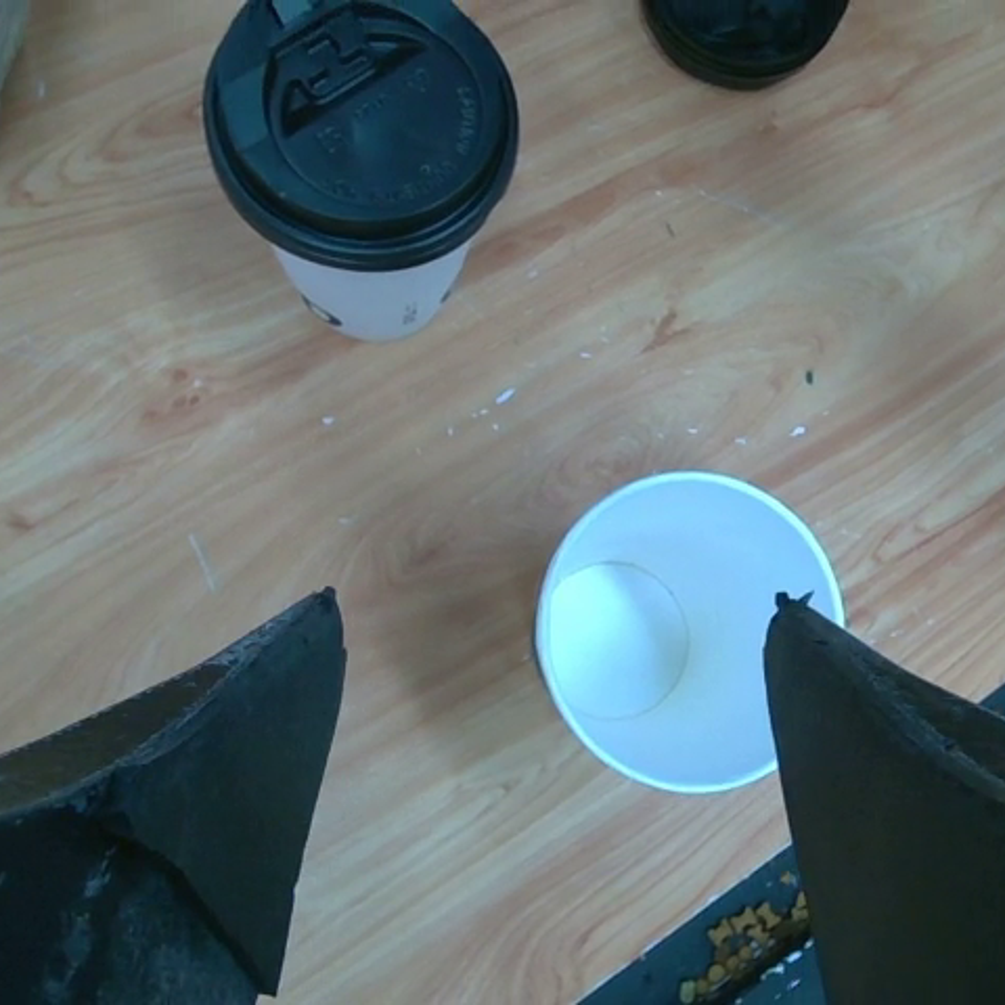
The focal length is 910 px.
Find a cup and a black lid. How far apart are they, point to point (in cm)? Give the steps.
Cup: pixel (673, 566), depth ~ 33.9 cm
Black lid: pixel (359, 105), depth ~ 25.3 cm
Difference across the image ~ 16.6 cm
Depth difference = 33.9 - 25.3 = 8.6 cm
Distance = sqrt(difference across the image**2 + depth difference**2) = sqrt(16.6**2 + 8.6**2) = 18.7 cm
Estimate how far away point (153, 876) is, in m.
0.08
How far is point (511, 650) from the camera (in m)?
0.35
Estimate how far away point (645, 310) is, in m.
0.38
